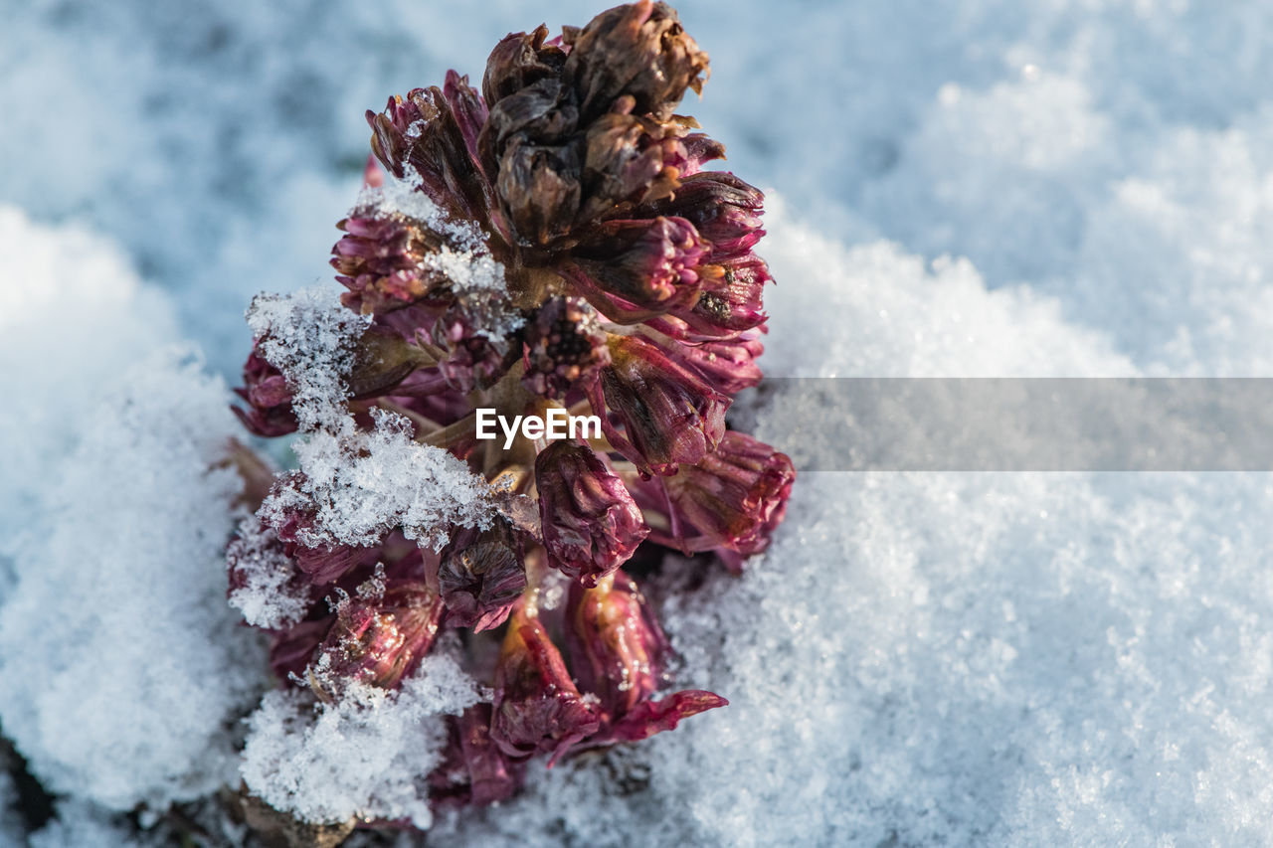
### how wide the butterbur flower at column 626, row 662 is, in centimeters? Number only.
0.9

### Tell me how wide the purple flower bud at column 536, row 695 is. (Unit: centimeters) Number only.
0.7

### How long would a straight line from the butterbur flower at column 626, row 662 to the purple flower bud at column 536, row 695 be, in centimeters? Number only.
0.9

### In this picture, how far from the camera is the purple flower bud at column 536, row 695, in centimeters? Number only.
12.0

